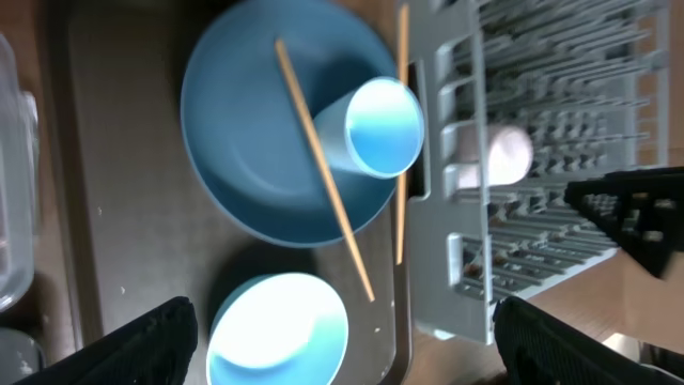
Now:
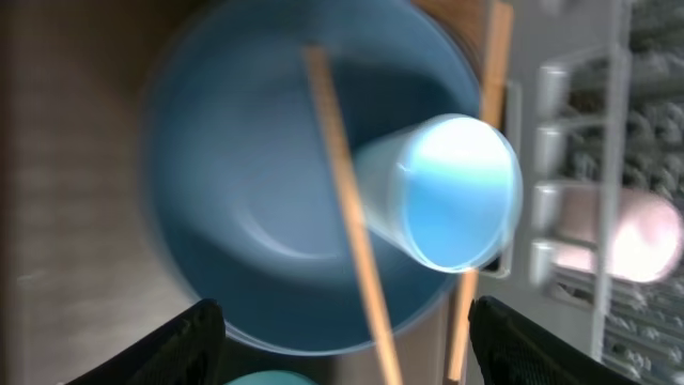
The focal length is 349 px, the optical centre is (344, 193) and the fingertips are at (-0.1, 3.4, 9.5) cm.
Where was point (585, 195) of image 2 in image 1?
[468, 129]
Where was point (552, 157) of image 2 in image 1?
[447, 109]
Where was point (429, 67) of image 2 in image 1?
[358, 51]
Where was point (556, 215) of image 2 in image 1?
[454, 147]
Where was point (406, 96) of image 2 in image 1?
[345, 74]
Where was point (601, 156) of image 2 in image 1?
[473, 100]
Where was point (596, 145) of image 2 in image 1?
[471, 95]
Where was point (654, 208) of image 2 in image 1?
[511, 132]
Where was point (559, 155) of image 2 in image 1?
[451, 106]
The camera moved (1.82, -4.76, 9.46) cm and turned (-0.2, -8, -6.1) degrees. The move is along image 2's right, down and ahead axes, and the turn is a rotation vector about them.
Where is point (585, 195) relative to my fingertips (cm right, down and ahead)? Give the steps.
Same point in image 1: (468, 129)
Lens distortion: small
With the camera's turn undone = (468, 129) rotated by (0.2, 8, 6.1) degrees = (533, 141)
Disparity in y = 141 − 195 = -54 px
Pixels from centre = 141 − 193 = -52 px
Depth = (focal length × move down − pixels from centre × move ahead) / disparity = (349 × (-4.76) − (-52) × 9.46) / (-54) = (-1661.24 − (-491.92)) / (-54) = -1169.32 / (-54) = 21.7 cm
Right of the camera ≈ 15.2 cm
Down from the camera ≈ 0.1 cm
From the fingertips = (right, down, depth) − fingertips = (15.2, 0.1, 21.7) − (-0.1, 3.4, 9.5) = (15.3, -3.3, 12.2) cm
Between the fingers? no
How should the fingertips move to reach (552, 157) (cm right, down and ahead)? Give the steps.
Same point in image 1: (447, 109)
Lens distortion: small
With the camera's turn undone = (447, 109) rotated by (0.2, 8, 6.1) degrees = (512, 118)
Disparity in x = 512 − 552 = -40 px
Pixels from centre = 512 − 344 = 168 px
Depth = (focal length × move right − pixels from centre × move ahead) / disparity = (349 × 1.82 − 168 × 9.46) / (-40) = (635.18 − 1589.28) / (-40) = -954.1 / (-40) = 23.9 cm
Right of the camera ≈ 14.4 cm
Down from the camera ≈ -2.5 cm
From the fingertips = (right, down, depth) − fingertips = (14.4, -2.5, 23.9) − (-0.1, 3.4, 9.5) = (14.5, -5.9, 14.4) cm
Between the fingers? no
